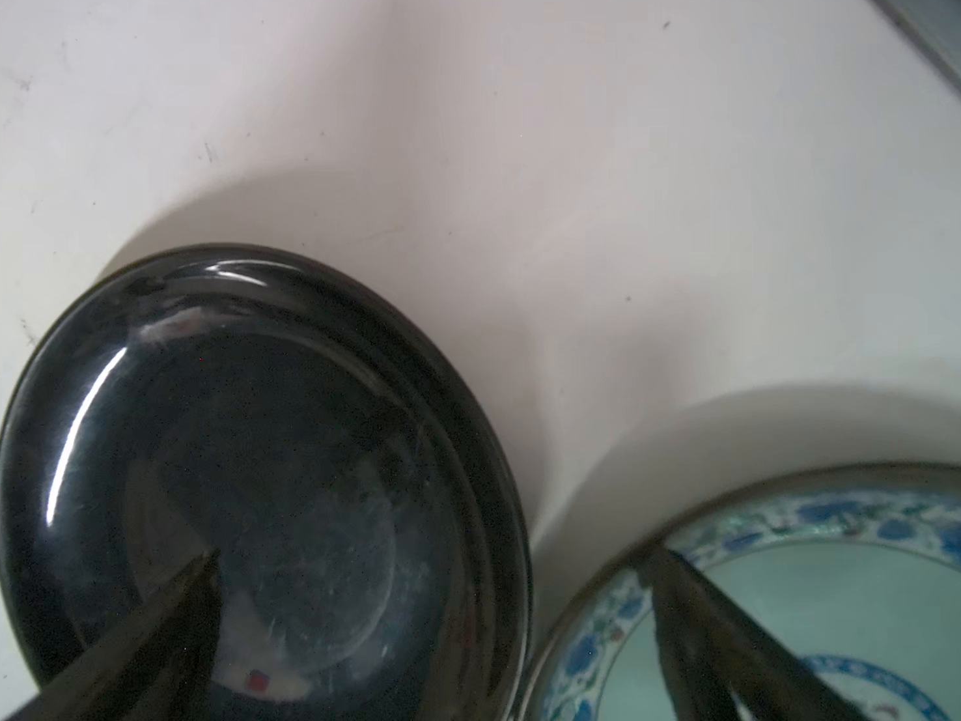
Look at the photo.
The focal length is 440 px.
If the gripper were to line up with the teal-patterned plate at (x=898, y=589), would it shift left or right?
right
